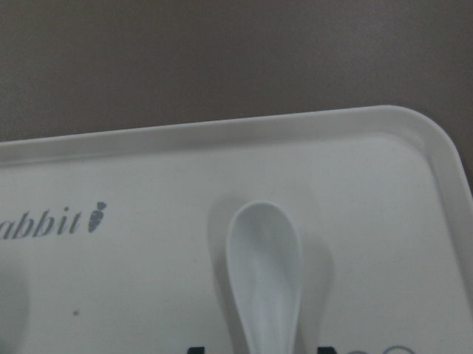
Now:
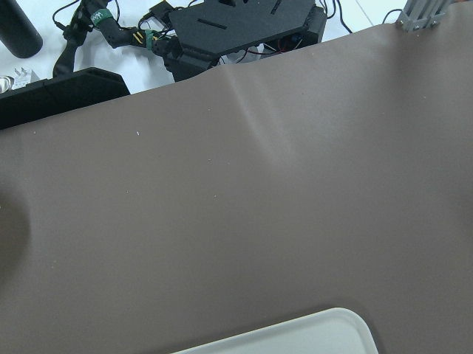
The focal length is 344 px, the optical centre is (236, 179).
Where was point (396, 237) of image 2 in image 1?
out of view
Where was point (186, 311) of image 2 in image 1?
[95, 89]
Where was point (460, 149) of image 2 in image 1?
out of view
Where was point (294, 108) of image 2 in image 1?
out of view
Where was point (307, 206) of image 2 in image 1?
out of view
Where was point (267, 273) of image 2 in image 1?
[262, 48]
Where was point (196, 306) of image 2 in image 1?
[115, 83]
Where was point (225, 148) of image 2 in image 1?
out of view
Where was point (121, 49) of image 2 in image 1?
out of view
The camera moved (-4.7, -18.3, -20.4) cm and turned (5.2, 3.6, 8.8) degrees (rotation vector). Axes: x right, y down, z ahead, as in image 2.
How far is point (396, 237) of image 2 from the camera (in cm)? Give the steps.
Match in image 1: out of view, so can't triangulate
Depth ≈ 44.3 cm
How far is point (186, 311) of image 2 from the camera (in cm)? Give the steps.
Match in image 1: (95, 89)
Lens distortion: small
Without the rotation = (95, 89) rotated by (-5.2, -3.6, -8.8) degrees = (62, 144)
Disparity in y = 144 − 311 = -167 px
Pixels from centre = 144 − 179 = -35 px
Depth = (focal length × move down − pixels from centre × move ahead) ÷ disparity = (344 × (-18.3) − (-35) × (-20.4)) ÷ (-167) = (-6295.2 − 714) ÷ (-167) = -7009.2 ÷ (-167) = 42.0 cm
